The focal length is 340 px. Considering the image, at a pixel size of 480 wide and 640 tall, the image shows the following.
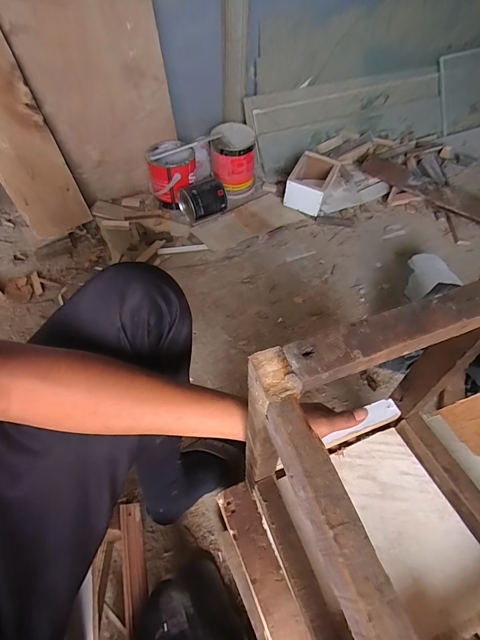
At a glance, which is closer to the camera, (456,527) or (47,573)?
(47,573)

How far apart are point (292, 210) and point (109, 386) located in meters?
1.002

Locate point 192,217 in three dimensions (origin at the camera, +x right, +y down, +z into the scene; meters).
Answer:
(-0.154, -0.330, 1.102)

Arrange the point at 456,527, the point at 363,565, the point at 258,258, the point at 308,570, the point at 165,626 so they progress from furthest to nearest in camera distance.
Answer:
1. the point at 258,258
2. the point at 165,626
3. the point at 456,527
4. the point at 308,570
5. the point at 363,565

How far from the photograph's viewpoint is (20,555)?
0.325 meters

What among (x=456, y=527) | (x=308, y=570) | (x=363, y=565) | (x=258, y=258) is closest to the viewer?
(x=363, y=565)

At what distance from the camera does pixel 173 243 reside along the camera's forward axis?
3.428ft

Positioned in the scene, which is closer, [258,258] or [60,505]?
[60,505]

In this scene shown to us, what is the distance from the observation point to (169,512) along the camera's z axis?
23.69 inches

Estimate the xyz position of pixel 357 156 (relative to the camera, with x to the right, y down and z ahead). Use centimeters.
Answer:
(45.6, -63.3, 132.6)

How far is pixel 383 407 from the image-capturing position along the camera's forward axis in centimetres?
41.3

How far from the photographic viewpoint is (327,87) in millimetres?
1283

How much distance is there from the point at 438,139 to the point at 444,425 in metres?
1.472

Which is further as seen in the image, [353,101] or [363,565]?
[353,101]

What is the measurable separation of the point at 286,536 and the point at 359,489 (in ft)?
0.353

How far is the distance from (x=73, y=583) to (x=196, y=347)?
1.804 ft

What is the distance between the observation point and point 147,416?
32.4 cm

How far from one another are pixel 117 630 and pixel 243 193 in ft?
3.878

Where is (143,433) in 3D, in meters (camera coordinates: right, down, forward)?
(-0.095, 0.112, 0.338)

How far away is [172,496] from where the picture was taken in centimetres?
57.5

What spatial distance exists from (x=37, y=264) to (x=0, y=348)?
0.880 m

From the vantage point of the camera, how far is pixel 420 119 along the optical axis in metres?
1.444

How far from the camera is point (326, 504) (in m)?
0.166
